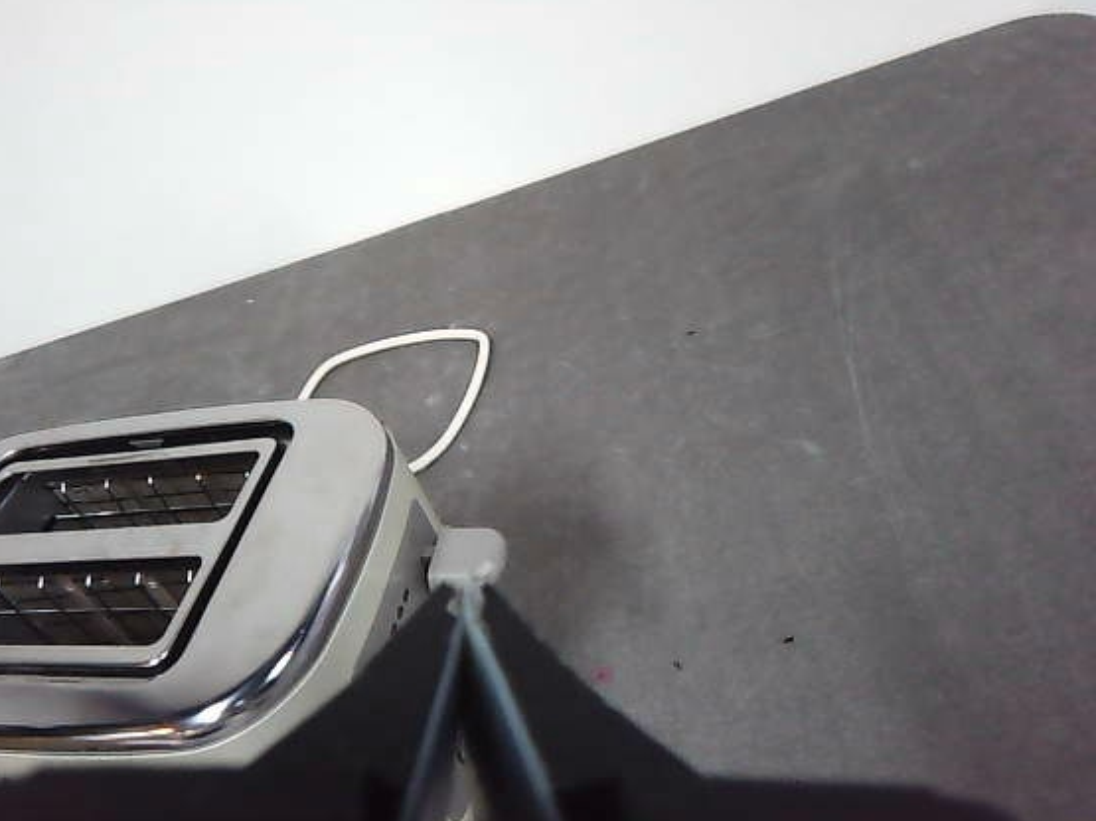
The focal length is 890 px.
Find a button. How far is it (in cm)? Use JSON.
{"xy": [467, 555], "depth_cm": 34.2}
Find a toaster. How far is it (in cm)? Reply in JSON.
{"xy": [127, 551], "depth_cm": 32.7}
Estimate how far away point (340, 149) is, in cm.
78.0
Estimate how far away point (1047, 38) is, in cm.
69.3
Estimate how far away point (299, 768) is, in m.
0.078
